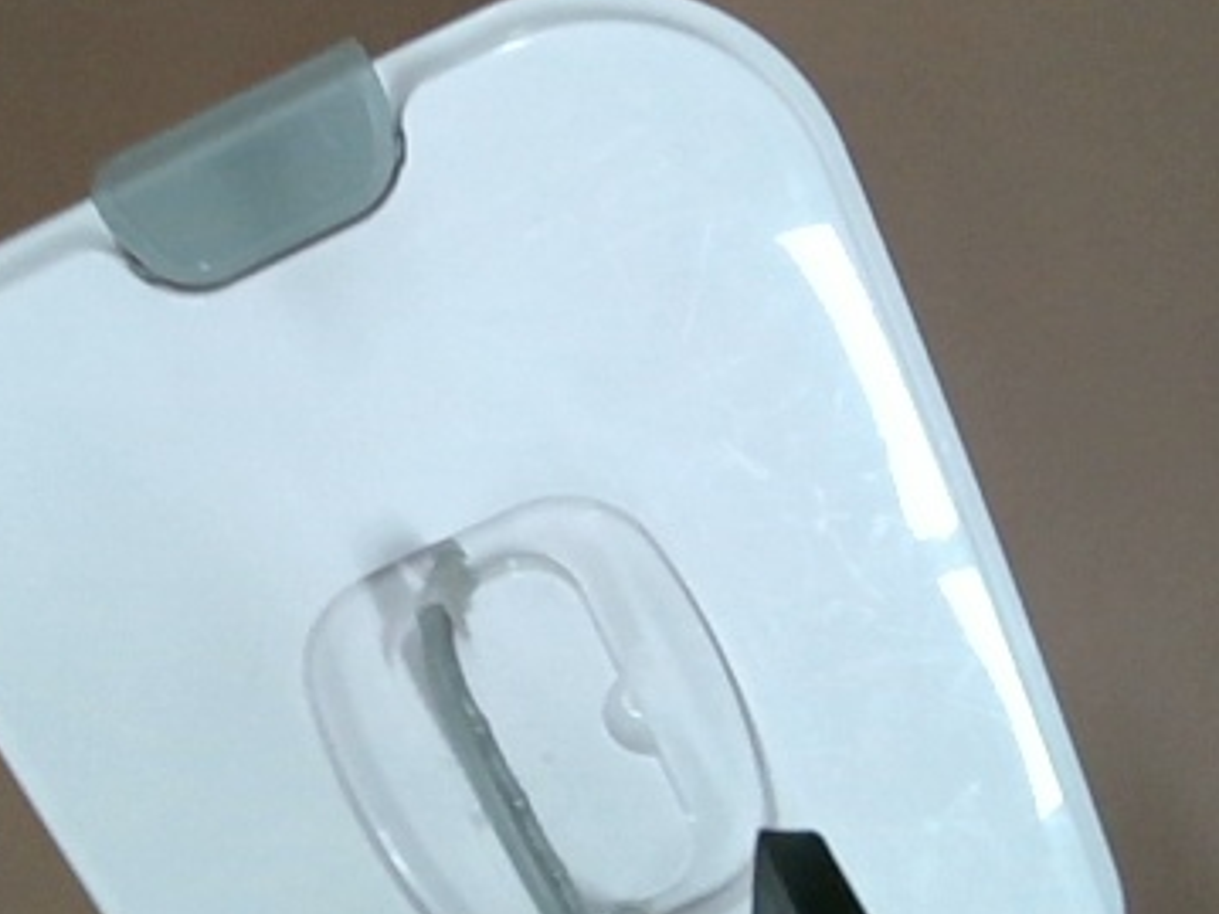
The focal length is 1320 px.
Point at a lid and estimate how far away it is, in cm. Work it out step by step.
Location: (171, 528)
Edges: (47, 824), (967, 455)
Apparent size = sqrt((967 - 47)**2 + (824 - 455)**2) = 991 px
Physical size ~ 23.8 cm
Distance = focal length * physical size / apparent size = 1320 * 23.8 / 991 = 31.7 cm
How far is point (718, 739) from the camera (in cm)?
32.5
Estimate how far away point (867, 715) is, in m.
0.32
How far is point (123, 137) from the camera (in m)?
0.42
